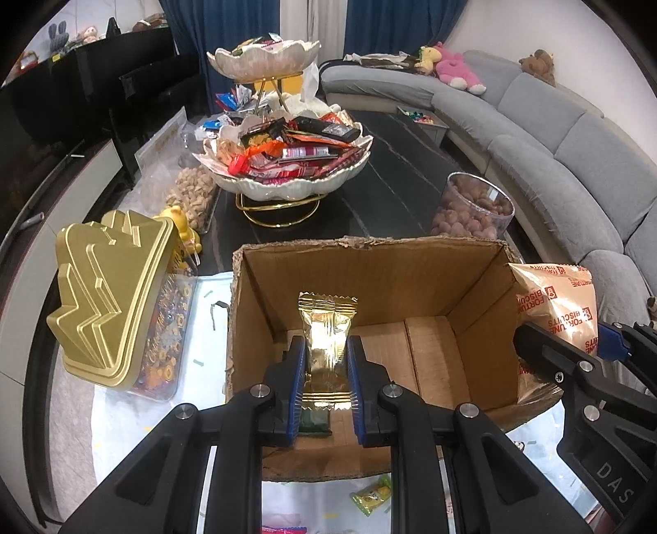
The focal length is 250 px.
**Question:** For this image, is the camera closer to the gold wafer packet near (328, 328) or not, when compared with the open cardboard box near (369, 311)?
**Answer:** yes

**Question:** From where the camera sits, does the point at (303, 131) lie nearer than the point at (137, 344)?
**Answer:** no

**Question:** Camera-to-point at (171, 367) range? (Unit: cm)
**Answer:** 24.2 centimeters.

